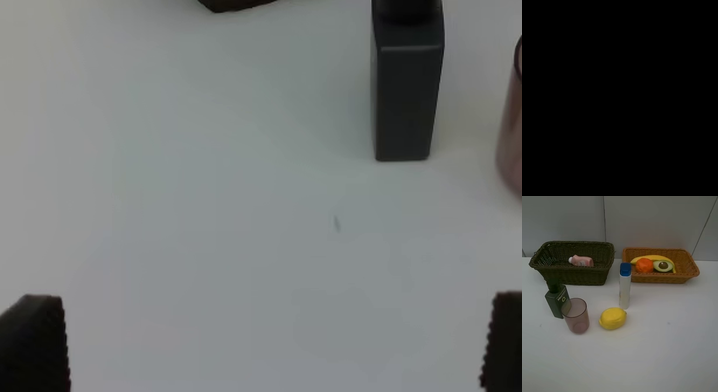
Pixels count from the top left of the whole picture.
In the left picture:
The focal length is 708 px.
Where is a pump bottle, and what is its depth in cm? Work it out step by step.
Location: (406, 69)
Opposite edges: (374, 38), (444, 38)
Size in pixels = 444 − 374 = 70 px
Real size ≈ 3.4 cm
Depth = focal length × real size / size in pixels = 708 × 3.4 / 70 = 34.4 cm
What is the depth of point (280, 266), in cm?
40.5
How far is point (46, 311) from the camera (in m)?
0.108
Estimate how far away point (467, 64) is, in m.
0.469
